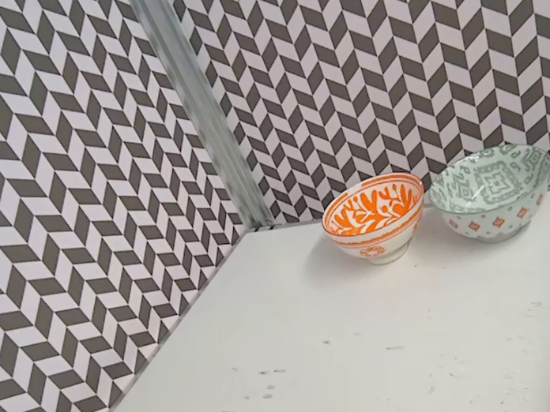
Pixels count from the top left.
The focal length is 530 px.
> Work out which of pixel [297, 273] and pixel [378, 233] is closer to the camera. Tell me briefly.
Pixel [378, 233], by the look of it.
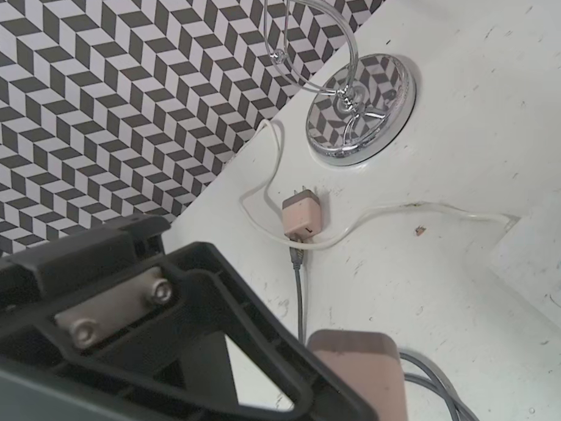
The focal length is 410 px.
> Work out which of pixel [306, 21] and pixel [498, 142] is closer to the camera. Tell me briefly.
Pixel [498, 142], by the look of it.
